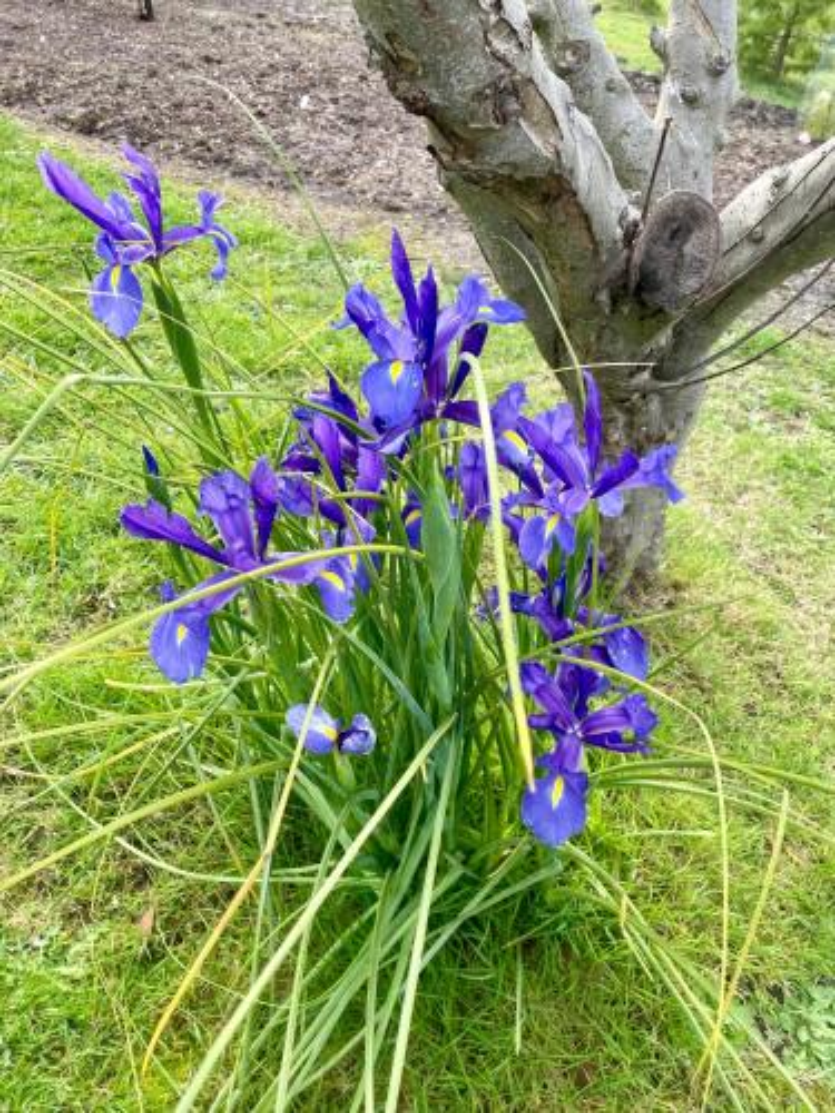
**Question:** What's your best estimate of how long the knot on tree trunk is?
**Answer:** I'd put the knot on tree trunk at 3.3 inches.

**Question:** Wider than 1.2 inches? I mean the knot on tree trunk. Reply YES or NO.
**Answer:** YES.

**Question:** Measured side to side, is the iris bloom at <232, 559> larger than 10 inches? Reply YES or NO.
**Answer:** NO.

